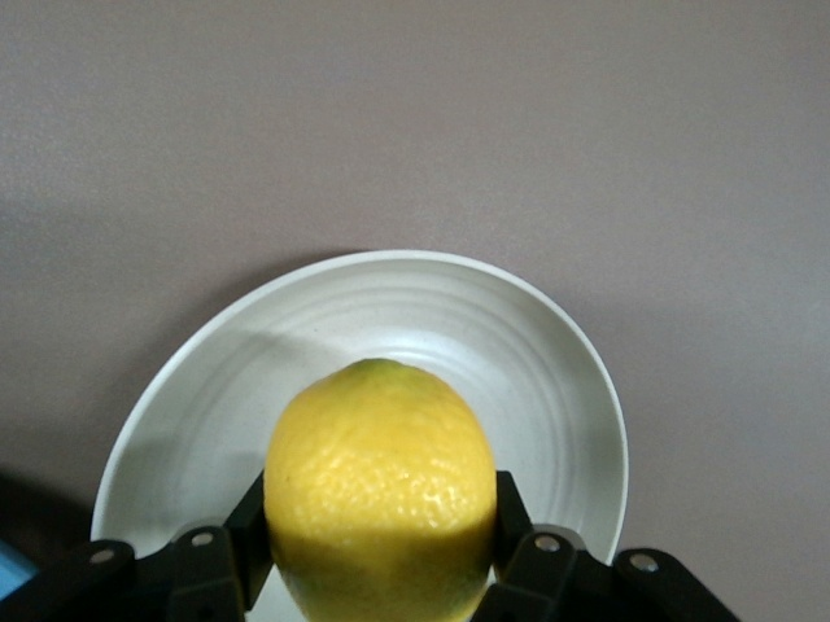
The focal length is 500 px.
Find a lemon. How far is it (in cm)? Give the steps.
Position in the image: (381, 469)
Edge pixels: (265, 490), (494, 490)
Apparent span = 494 − 265 = 229 px
Physical span ≈ 5.8 cm
Distance = focal length × physical span / apparent span = 500 × 5.8 / 229 = 12.7 cm
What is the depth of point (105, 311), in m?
0.17
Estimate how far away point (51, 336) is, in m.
0.16
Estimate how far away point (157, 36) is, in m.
0.16
